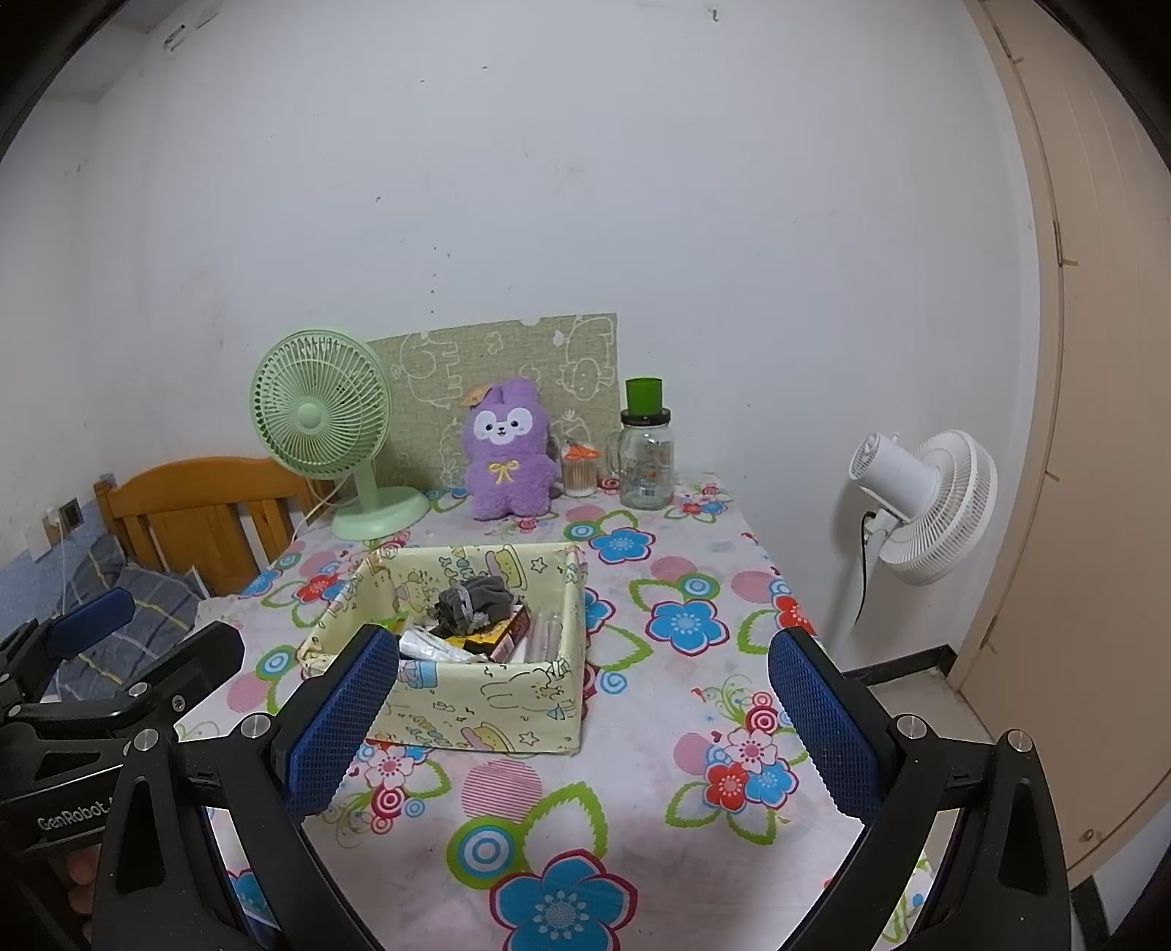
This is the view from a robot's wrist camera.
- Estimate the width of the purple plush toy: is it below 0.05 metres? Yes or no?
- No.
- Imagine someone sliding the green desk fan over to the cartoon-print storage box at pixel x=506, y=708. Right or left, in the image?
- Right.
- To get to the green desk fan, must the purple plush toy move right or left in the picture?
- Left.
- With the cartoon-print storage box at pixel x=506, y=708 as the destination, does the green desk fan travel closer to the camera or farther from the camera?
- Closer.
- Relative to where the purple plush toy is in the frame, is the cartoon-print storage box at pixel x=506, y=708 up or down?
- Down.
